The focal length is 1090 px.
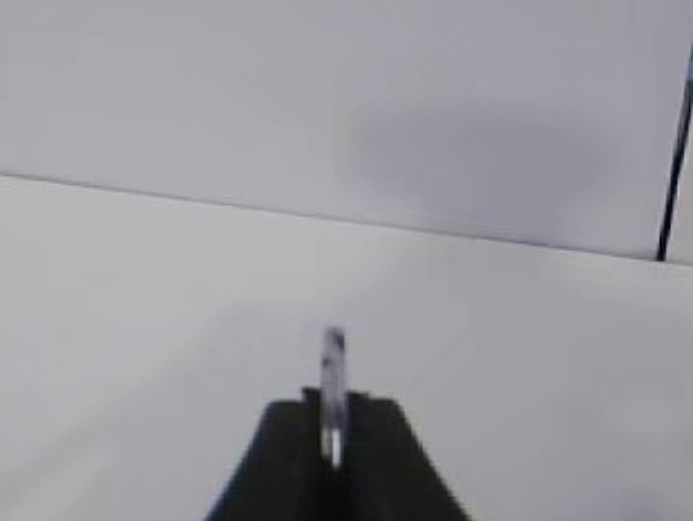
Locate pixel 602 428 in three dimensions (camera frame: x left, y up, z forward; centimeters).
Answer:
(-9.2, -6.0, 39.8)

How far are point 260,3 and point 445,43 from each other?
0.07m

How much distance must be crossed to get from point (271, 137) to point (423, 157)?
6.5cm

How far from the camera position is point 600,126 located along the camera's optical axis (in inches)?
15.89

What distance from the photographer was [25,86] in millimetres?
473

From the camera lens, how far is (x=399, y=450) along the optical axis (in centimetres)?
10.3

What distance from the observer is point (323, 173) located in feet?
1.52

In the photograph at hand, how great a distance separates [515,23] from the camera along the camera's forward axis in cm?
37.9

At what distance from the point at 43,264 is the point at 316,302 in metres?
0.13

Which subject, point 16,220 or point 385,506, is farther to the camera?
point 16,220

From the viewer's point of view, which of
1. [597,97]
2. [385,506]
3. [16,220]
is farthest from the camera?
[16,220]

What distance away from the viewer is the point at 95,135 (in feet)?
1.59

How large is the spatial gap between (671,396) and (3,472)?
0.25m

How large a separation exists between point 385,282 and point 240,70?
0.11m

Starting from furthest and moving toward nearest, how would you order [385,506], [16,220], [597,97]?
[16,220]
[597,97]
[385,506]

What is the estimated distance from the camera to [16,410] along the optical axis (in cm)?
43.5

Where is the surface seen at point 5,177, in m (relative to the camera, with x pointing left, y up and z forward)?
(0.164, 0.040, 0.527)

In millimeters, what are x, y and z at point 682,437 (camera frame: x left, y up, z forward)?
(-119, -63, 393)

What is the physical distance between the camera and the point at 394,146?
44.0cm

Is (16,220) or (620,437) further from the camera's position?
(16,220)

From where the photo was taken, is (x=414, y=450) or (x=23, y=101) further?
(x=23, y=101)

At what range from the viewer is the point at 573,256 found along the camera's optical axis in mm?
455

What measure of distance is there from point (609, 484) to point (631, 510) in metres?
0.01
